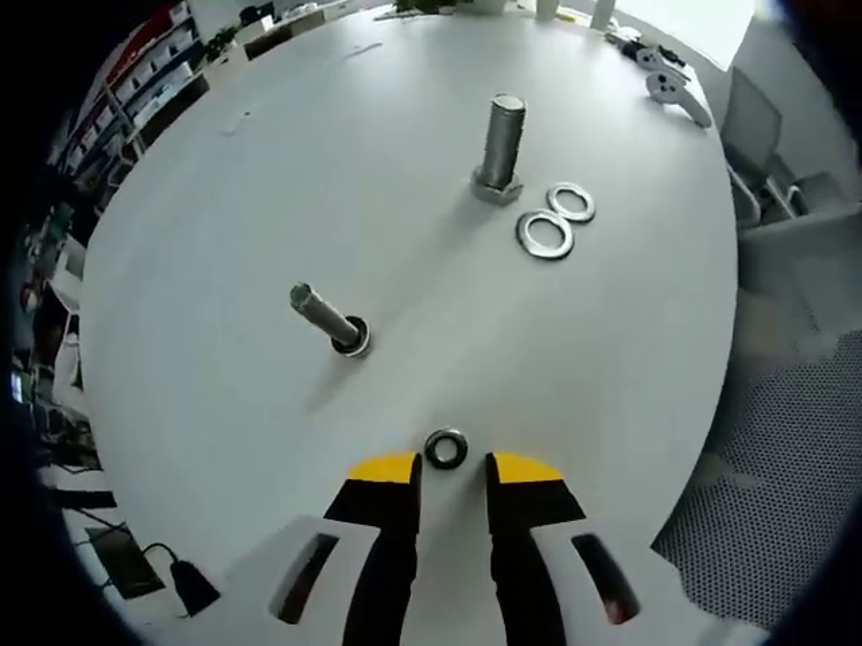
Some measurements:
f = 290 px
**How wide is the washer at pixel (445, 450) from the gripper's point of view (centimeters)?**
Around 2 cm.

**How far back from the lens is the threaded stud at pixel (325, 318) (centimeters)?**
Around 10 cm.

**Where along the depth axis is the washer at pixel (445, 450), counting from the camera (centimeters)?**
Around 12 cm.

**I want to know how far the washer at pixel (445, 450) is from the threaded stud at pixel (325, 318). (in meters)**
Around 0.08 m.

